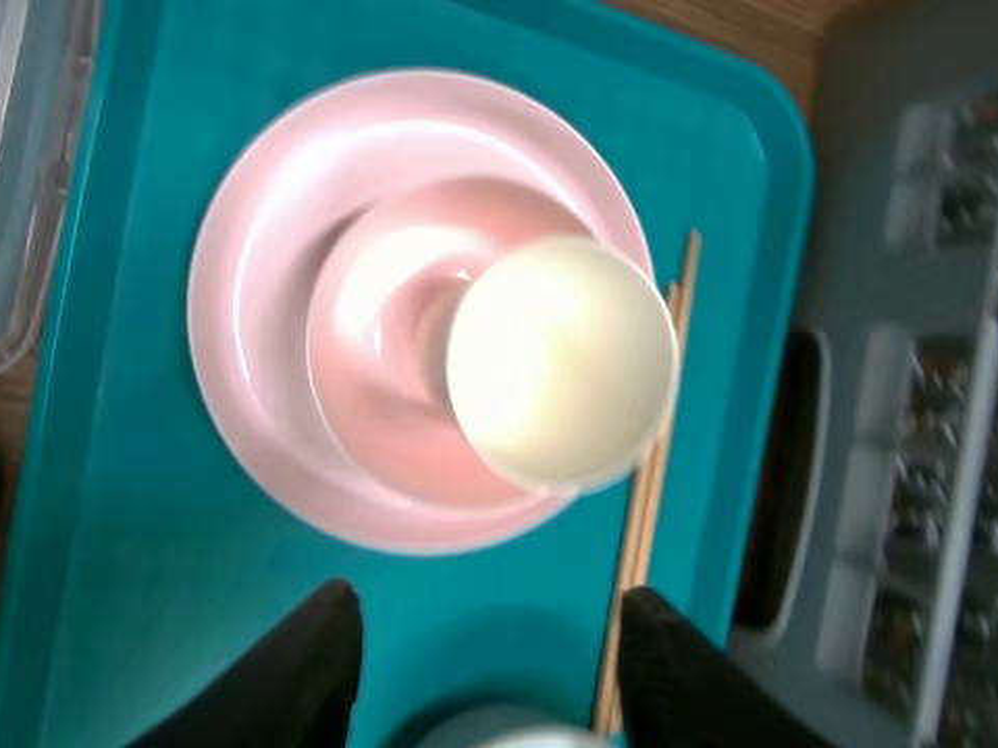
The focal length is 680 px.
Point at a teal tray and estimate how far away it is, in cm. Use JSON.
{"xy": [165, 562], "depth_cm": 25.6}
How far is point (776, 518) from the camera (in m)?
0.33
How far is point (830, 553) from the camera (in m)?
0.30
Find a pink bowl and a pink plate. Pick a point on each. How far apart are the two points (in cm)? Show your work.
Pink bowl: at (423, 242), depth: about 26.8 cm
Pink plate: at (400, 131), depth: about 26.2 cm
Difference across the image: about 4.3 cm
Depth difference = 26.8 - 26.2 = 0.6 cm
Straight-line distance = sqrt(difference across the image^2 + depth difference^2) = sqrt(4.3^2 + 0.6^2) = 4.3 cm
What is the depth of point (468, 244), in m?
0.28
